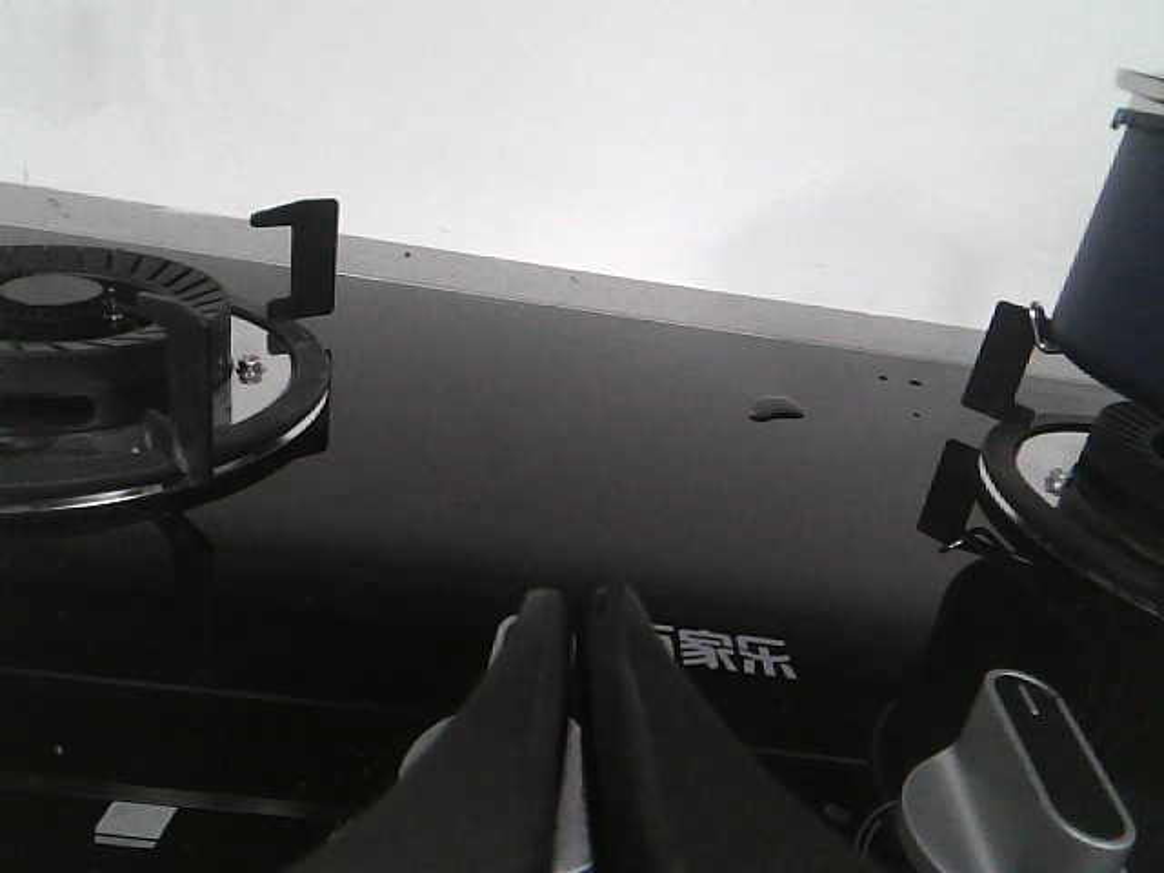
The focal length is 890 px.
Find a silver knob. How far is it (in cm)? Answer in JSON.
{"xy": [1010, 782], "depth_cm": 16.9}
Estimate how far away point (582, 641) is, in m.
0.10
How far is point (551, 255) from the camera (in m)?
0.56
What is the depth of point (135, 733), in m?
0.19
